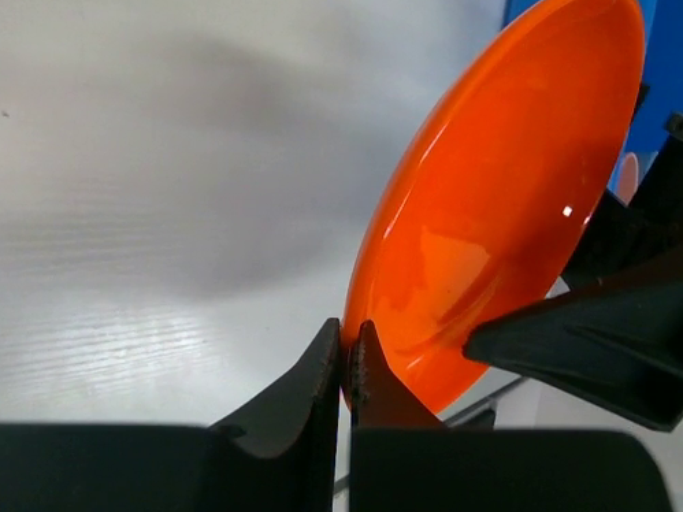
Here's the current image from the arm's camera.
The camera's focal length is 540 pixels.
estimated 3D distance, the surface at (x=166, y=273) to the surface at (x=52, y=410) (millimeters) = 90
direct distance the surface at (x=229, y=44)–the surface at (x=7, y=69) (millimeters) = 117
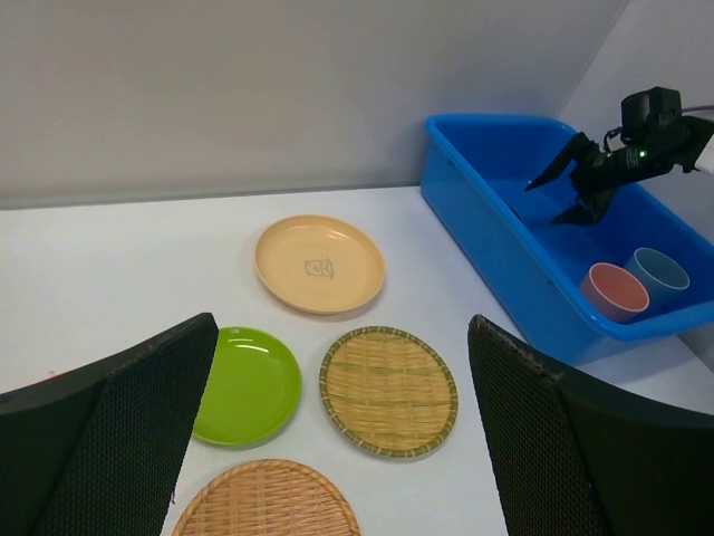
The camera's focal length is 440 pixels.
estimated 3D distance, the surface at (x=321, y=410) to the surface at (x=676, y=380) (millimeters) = 586
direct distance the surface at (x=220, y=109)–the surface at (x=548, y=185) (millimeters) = 707
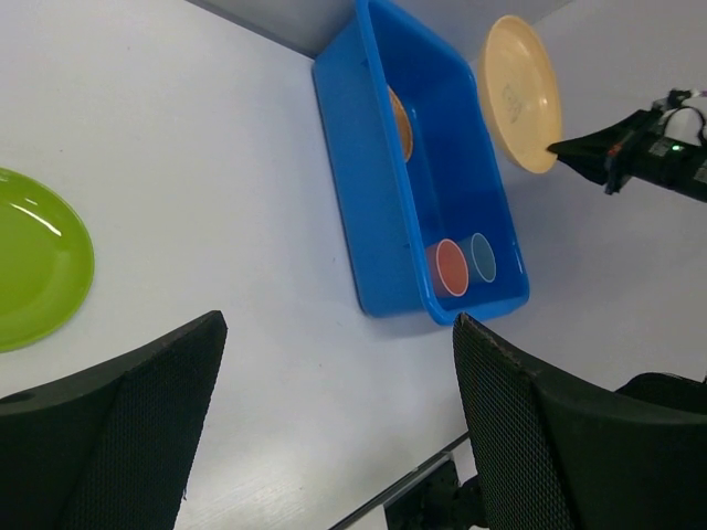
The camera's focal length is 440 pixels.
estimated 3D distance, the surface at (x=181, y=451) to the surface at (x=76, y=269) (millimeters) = 340
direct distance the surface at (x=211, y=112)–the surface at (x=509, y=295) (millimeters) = 593
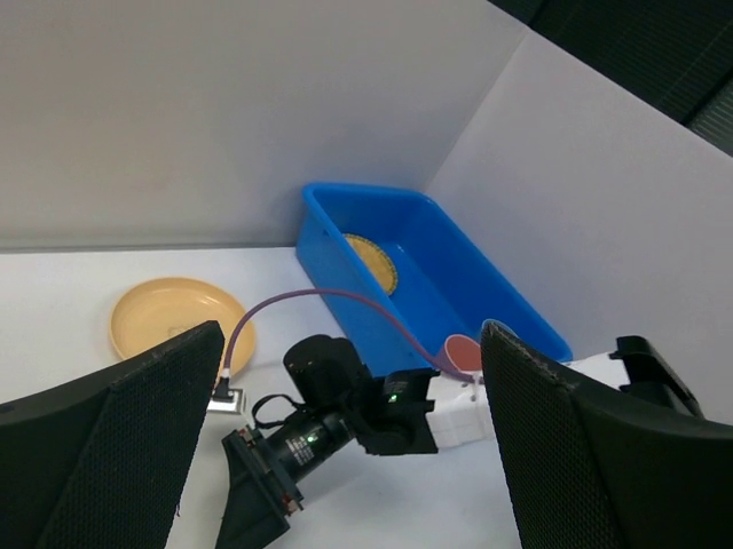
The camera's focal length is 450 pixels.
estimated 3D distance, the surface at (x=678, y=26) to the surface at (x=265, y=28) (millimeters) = 1882
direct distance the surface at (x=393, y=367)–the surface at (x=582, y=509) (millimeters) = 636
